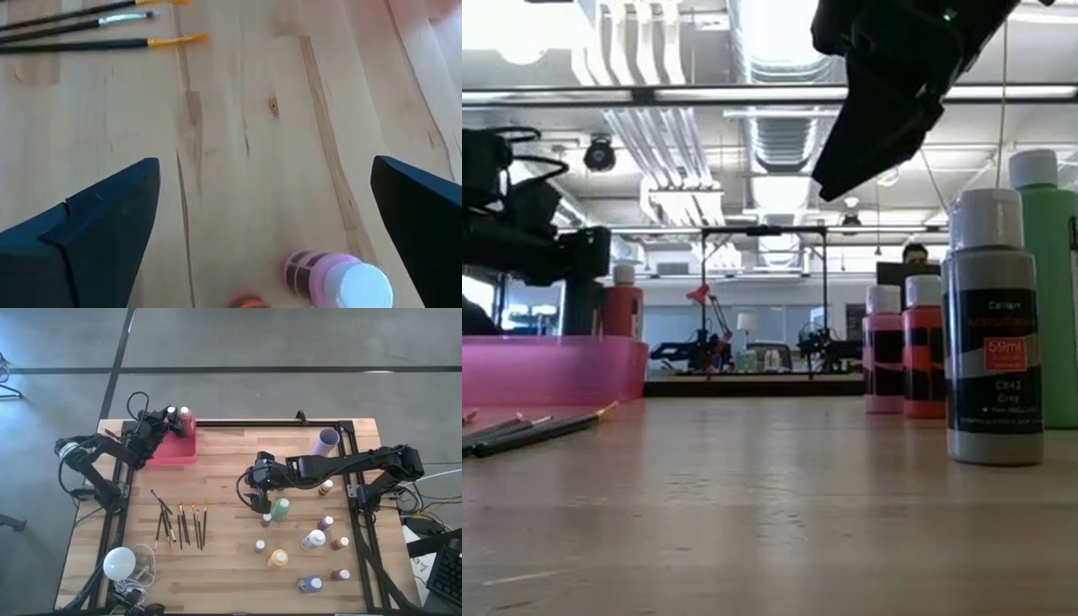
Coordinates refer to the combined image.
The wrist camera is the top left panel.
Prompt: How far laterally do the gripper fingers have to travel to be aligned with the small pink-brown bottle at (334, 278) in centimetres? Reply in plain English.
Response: The sideways correction needed to align the end effector with the small pink-brown bottle at (334, 278) is 3.5 cm right.

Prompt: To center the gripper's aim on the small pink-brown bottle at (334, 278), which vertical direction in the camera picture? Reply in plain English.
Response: In the camera picture, the vertical way to aim at the small pink-brown bottle at (334, 278) is down.

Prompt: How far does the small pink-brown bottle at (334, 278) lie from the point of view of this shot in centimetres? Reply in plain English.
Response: The range from the camera to the small pink-brown bottle at (334, 278) is 17.0 cm.

